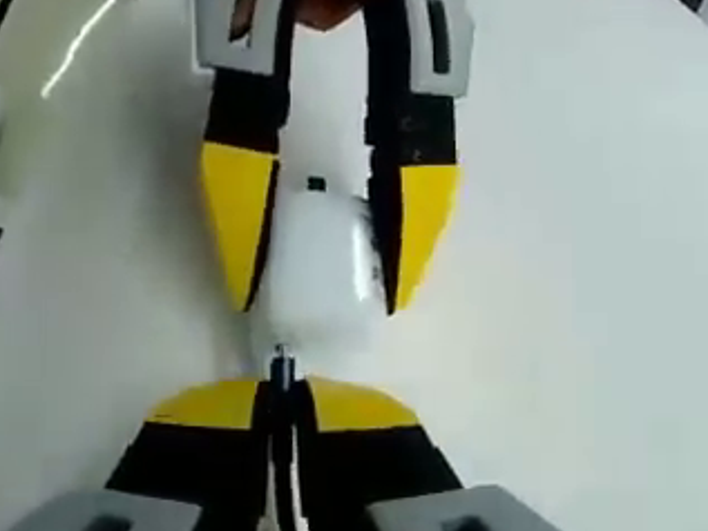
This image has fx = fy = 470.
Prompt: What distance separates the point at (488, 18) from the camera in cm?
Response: 36.1 cm from the camera.

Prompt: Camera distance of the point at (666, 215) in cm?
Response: I'd say 26.2 cm.

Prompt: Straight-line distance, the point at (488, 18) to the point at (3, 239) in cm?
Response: Roughly 39.3 cm in a straight line.

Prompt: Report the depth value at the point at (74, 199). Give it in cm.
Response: Its depth is about 16.0 cm.

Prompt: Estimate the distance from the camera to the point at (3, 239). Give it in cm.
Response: It's roughly 14.1 cm from the lens.

